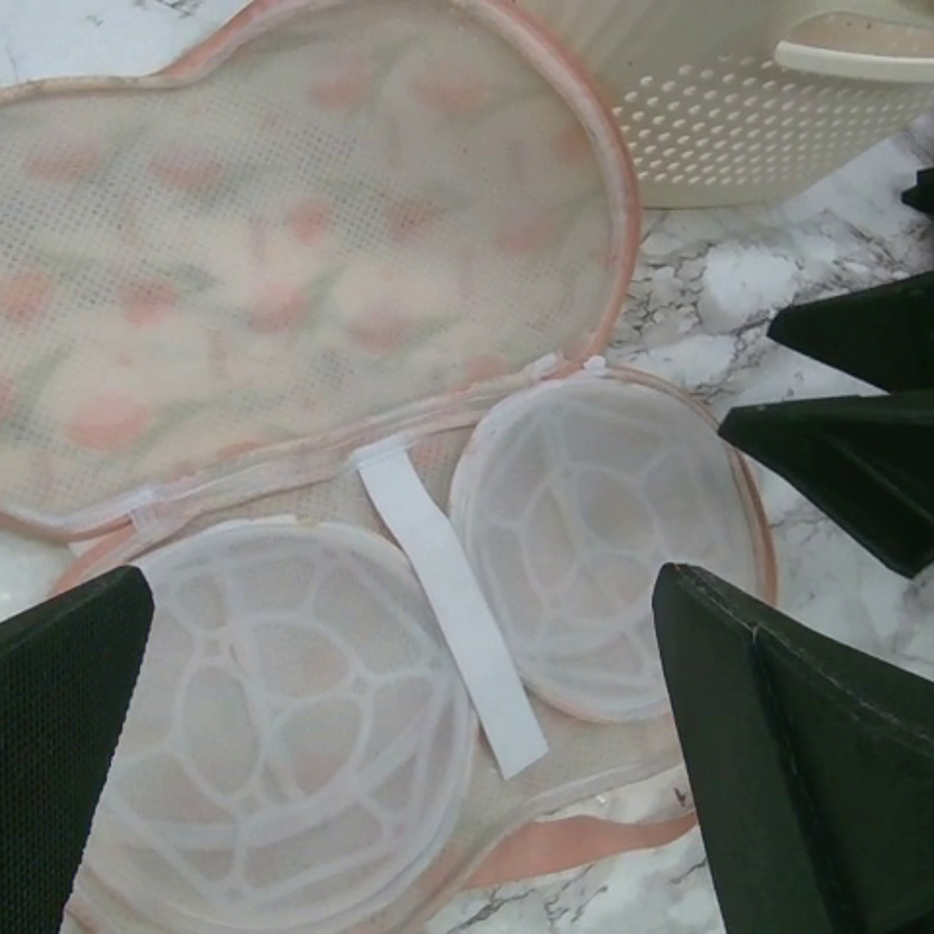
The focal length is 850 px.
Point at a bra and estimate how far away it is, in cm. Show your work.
Pixel: (236, 281)
Edges: (168, 69), (478, 882)
Size in pixels = √((478 - 168)² + (882 - 69)²) = 870 px
Real size ≈ 35.4 cm
Distance from the camera = focal length × real size / size in pixels = 850 × 35.4 / 870 = 34.6 cm
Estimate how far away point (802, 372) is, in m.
0.459
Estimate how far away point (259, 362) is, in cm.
34.7
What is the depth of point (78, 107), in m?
0.342
